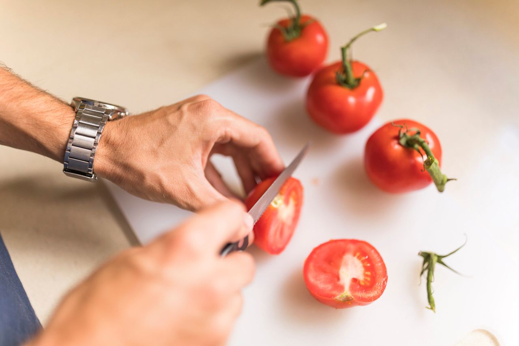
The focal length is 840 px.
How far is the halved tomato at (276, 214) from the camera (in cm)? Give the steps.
Opposite edges: (273, 178), (273, 255)
True size: about 6.5 cm
Apparent size = 255 - 178 = 77 px
Depth = focal length * true size / apparent size = 840 * 6.5 / 77 = 70.9 cm
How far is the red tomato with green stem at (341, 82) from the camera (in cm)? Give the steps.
Opposite edges: (386, 25), (306, 108)
True size: about 10.2 cm
Apparent size = sqrt((386 - 306)^2 + (108 - 25)^2) = 115 px
Depth = focal length * true size / apparent size = 840 * 10.2 / 115 = 74.5 cm
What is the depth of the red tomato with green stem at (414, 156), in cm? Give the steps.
Opposite edges: (363, 156), (441, 156)
True size: about 6.6 cm
Apparent size = 441 - 363 = 78 px
Depth = focal length * true size / apparent size = 840 * 6.6 / 78 = 71.1 cm
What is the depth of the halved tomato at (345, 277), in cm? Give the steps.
Opposite edges: (303, 273), (387, 273)
True size: about 6.9 cm
Apparent size = 387 - 303 = 84 px
Depth = focal length * true size / apparent size = 840 * 6.9 / 84 = 69.0 cm
